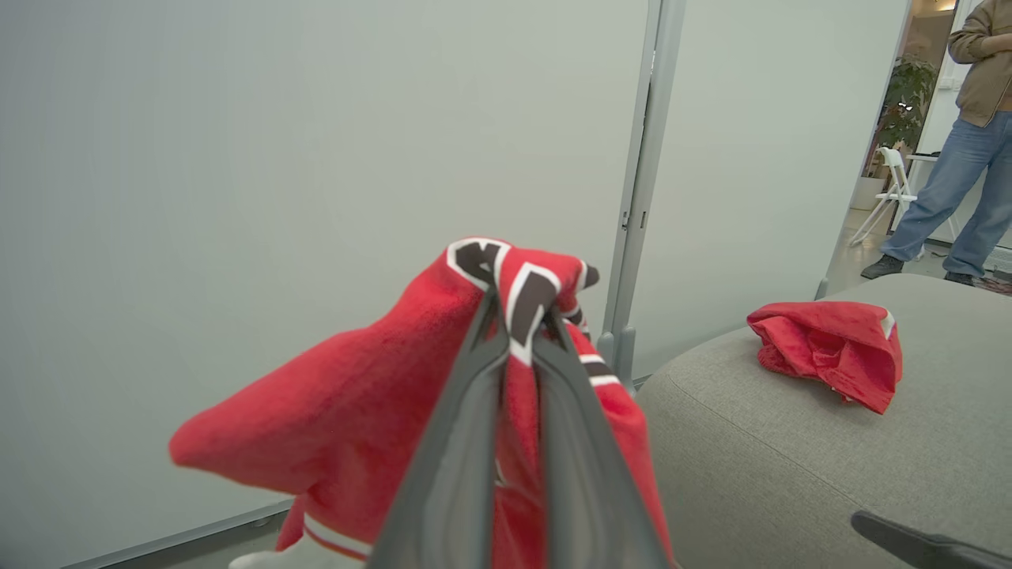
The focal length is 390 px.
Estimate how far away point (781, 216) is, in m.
1.036
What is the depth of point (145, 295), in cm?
41.3
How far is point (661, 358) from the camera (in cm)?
97.2
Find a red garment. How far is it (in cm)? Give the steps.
Location: (831, 341)
Edge pixels: (812, 378), (842, 301)
Size in pixels = sqrt((842 - 812)**2 + (378 - 301)**2) = 83 px
True size ~ 10.0 cm
Distance from the camera = focal length * true size / size in pixels = 390 * 10.0 / 83 = 47.0 cm
